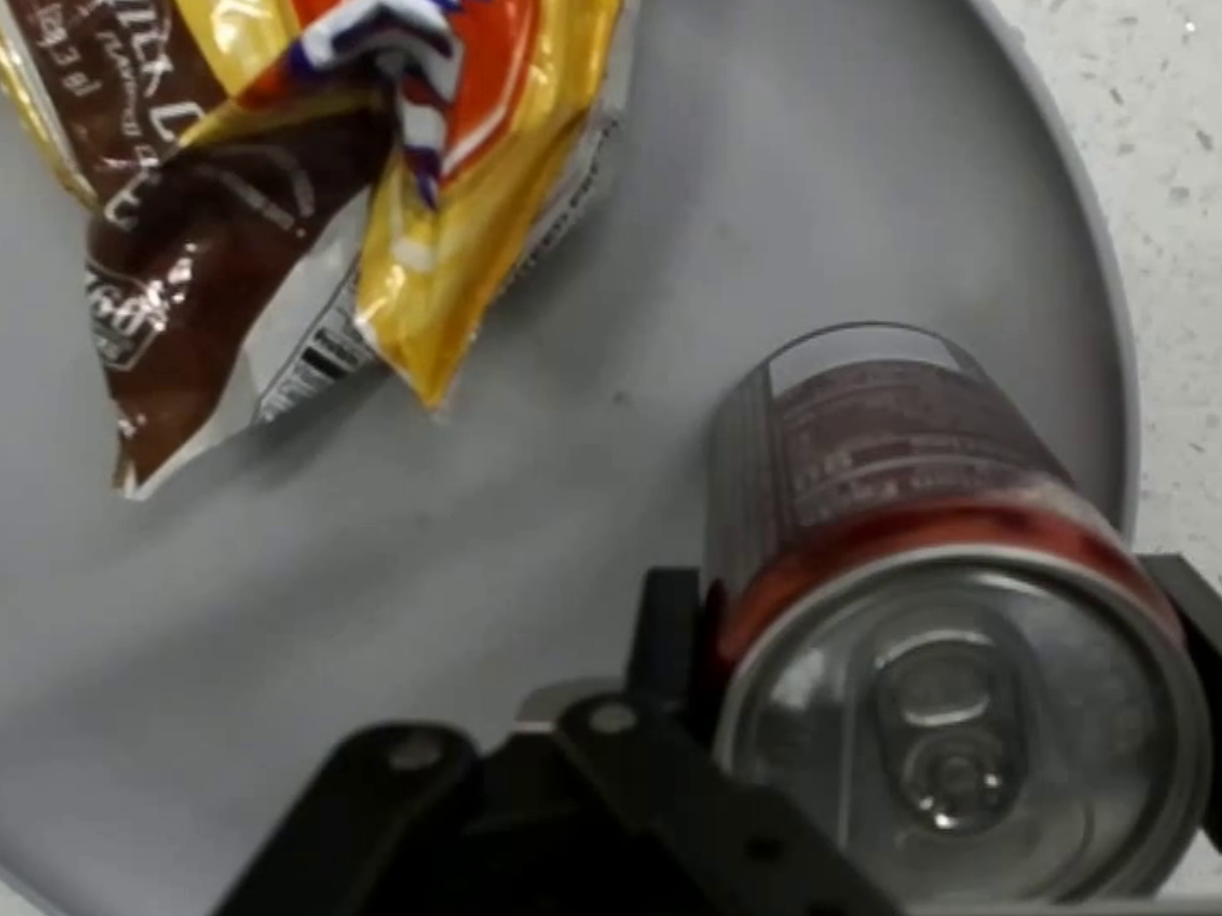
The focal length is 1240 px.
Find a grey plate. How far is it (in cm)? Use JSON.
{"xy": [104, 658], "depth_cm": 26.5}
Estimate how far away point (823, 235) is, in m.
0.220
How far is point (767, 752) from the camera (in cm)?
14.5
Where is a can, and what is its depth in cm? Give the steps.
Pixel: (950, 658)
Edge pixels: (715, 623), (1168, 602)
Apparent size = √((1168 − 715)² + (623 − 602)²) = 453 px
True size ≈ 5.1 cm
Distance from the camera = focal length × true size ÷ apparent size = 1240 × 5.1 ÷ 453 = 14.0 cm
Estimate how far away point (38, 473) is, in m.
0.252
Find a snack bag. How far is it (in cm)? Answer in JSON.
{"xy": [315, 75], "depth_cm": 16.5}
